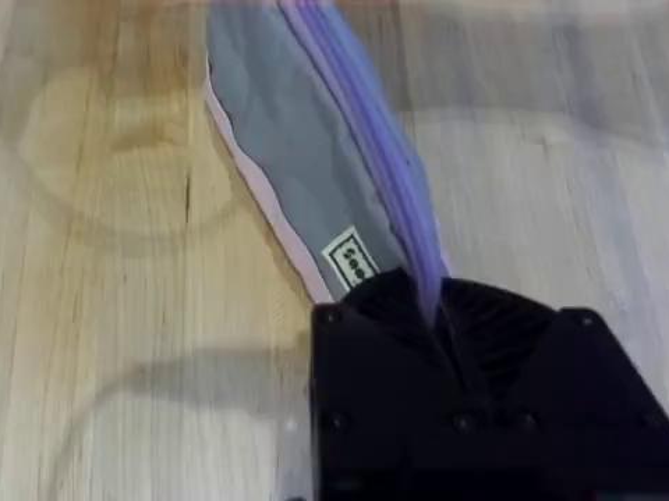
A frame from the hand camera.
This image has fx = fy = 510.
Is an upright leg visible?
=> No
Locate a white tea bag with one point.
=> Not in this picture
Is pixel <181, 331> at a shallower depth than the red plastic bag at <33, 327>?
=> Not found
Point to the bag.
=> <294, 153>
